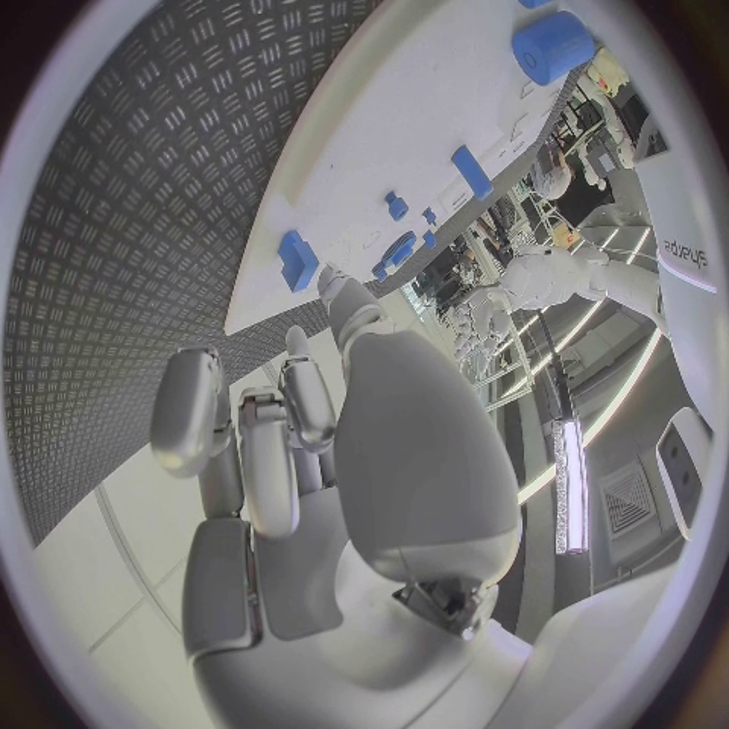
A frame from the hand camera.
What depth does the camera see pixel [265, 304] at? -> The depth is 17.0 centimetres.
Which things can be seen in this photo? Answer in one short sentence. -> A grey robot hand, a white table, several blue objects, a dark patterned surface and some bright strip lights are in view.
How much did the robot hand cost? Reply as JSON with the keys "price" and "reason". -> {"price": null, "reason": "The photo can't show what the robot hand cost."}
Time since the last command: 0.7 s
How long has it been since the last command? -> 0.7 seconds
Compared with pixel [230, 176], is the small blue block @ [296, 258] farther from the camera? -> yes
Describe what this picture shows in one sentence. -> A wide-angle view shows a grey robotic hand near a white table with blue objects on it, with other robotic equipment and strip lights in the background.
